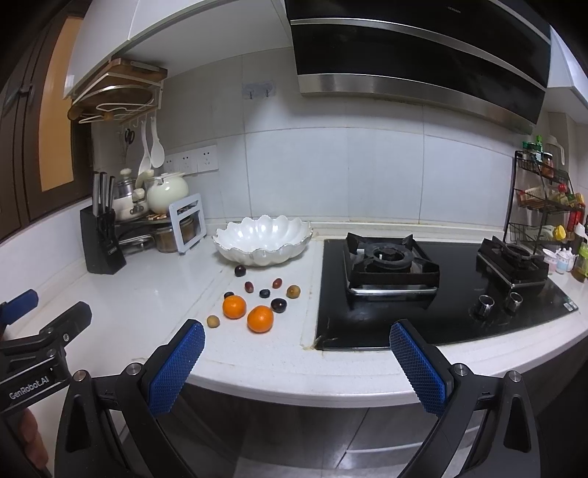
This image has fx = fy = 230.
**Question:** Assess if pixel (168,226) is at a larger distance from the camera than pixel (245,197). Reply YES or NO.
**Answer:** NO.

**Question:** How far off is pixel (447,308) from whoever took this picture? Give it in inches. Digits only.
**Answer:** 14.7

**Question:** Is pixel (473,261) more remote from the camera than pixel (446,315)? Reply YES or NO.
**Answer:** YES.

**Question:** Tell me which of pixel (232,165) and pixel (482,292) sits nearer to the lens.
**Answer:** pixel (482,292)

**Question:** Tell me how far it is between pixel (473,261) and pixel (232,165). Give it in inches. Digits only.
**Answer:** 33.2

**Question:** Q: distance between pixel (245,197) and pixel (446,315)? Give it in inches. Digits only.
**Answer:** 27.4

